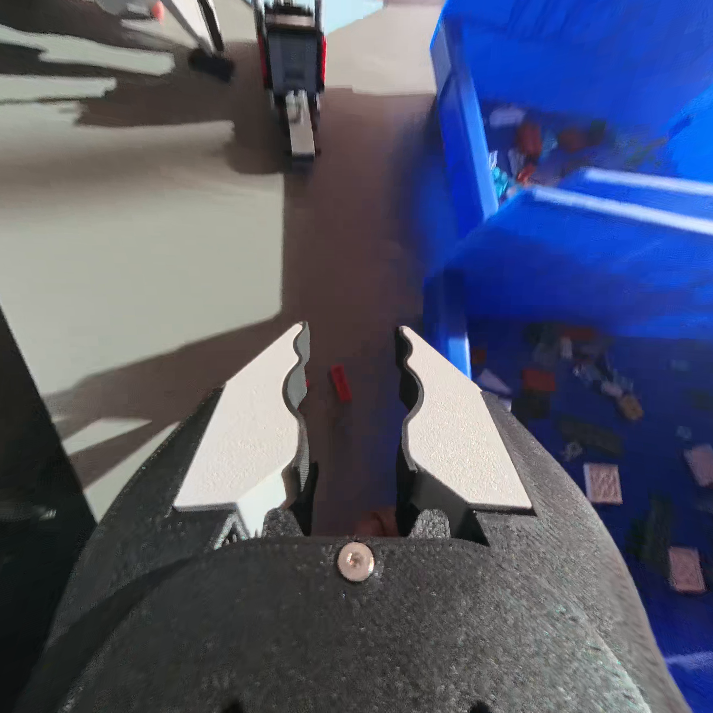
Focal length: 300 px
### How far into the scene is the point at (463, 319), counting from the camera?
Looks like 16.4 centimeters.

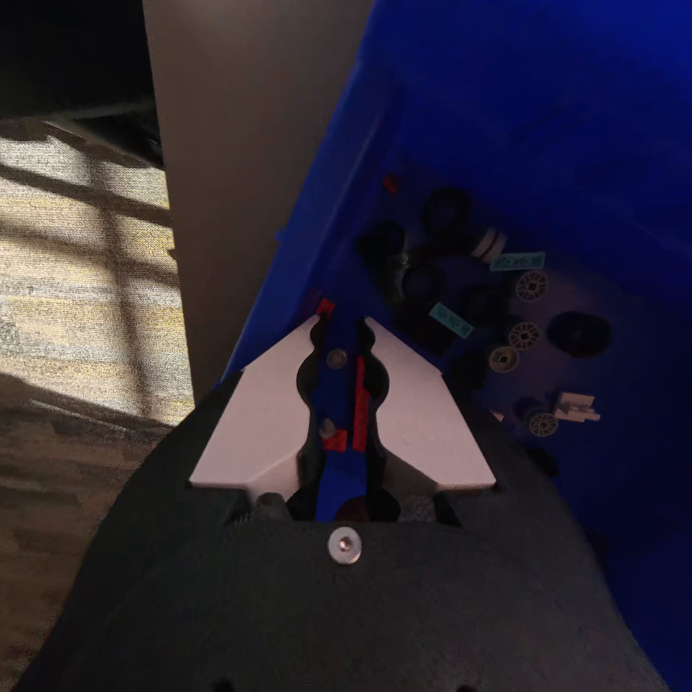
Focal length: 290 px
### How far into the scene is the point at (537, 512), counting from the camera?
Looks like 6.0 centimeters.

